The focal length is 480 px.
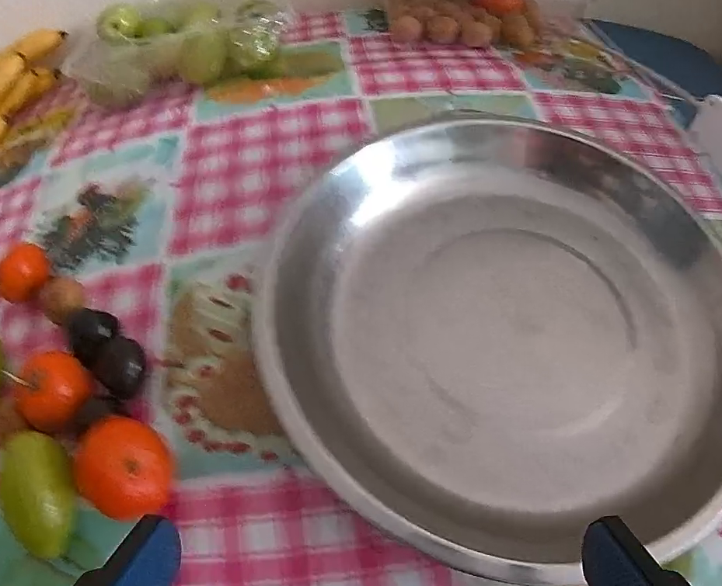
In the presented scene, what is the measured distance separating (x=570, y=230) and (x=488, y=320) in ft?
0.26

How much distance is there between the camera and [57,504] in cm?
14.9

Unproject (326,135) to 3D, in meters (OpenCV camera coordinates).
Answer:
(-0.023, -0.102, 0.295)

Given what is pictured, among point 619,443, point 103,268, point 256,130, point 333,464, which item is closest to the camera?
point 333,464

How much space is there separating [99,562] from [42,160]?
32.1 centimetres

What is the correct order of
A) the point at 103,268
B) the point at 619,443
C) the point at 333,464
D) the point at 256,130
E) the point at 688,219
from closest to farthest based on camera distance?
the point at 333,464 → the point at 619,443 → the point at 688,219 → the point at 103,268 → the point at 256,130

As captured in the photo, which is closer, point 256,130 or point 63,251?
point 63,251

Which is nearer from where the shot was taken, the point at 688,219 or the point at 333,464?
the point at 333,464

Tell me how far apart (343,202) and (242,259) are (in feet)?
0.19

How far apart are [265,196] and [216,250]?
0.04 meters

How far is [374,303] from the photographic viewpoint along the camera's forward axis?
219 millimetres

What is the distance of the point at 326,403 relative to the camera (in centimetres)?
17.8

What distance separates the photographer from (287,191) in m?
0.27

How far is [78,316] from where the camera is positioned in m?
0.20

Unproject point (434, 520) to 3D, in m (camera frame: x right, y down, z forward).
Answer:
(0.024, 0.074, 0.143)

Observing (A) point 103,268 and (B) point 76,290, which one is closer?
(B) point 76,290

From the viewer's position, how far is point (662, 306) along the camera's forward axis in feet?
0.69

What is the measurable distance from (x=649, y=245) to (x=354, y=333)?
0.553ft

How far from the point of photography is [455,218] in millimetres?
248

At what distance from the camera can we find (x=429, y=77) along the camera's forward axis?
33.1 cm

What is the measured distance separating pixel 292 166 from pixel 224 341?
4.74 inches

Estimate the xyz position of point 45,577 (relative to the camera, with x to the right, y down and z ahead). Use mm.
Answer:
(-144, 117, 148)

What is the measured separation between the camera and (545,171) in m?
0.25
